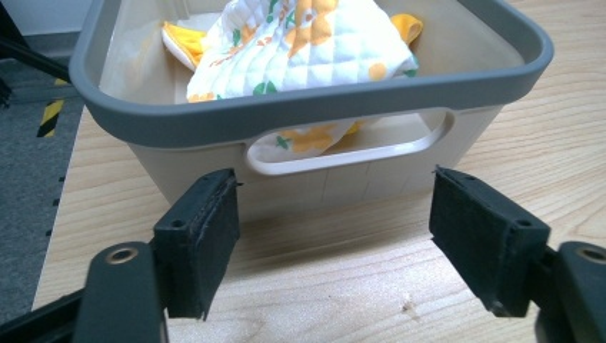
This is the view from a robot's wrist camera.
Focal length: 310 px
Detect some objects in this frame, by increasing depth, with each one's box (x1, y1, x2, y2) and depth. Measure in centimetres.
- white floral quilted cloth: [187, 0, 417, 161]; 15.5 cm
- white plastic basket: [70, 0, 553, 222]; 17.1 cm

